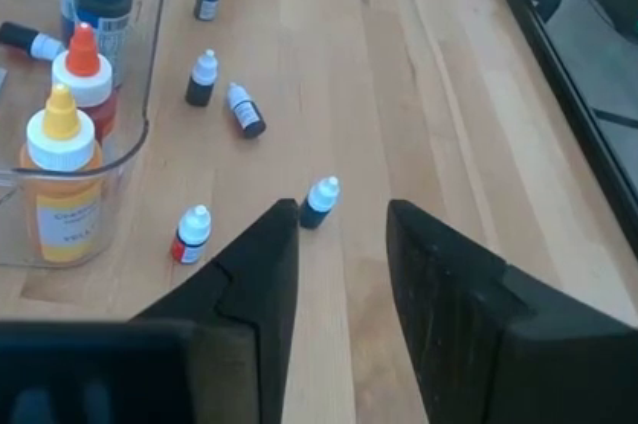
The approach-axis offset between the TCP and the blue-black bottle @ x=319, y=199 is 19.2 centimeters.
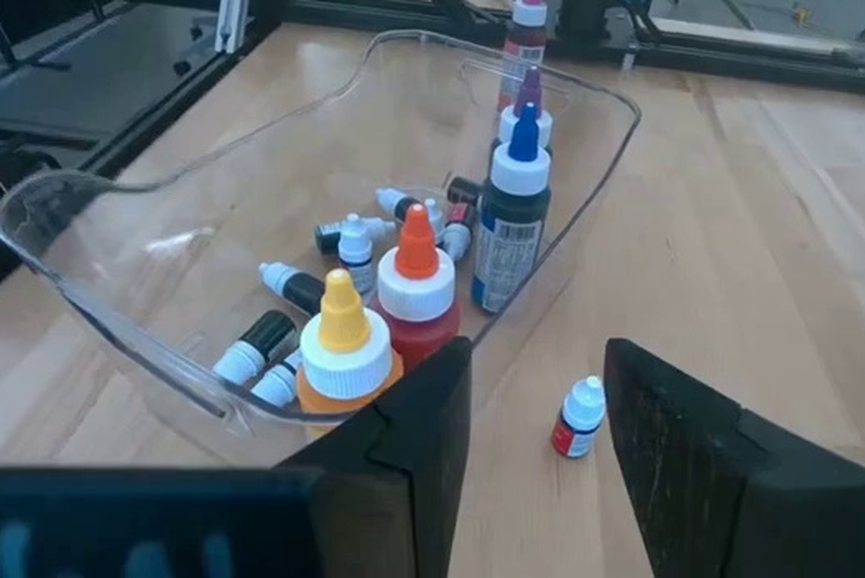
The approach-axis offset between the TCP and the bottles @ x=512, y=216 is 15.8 centimeters.
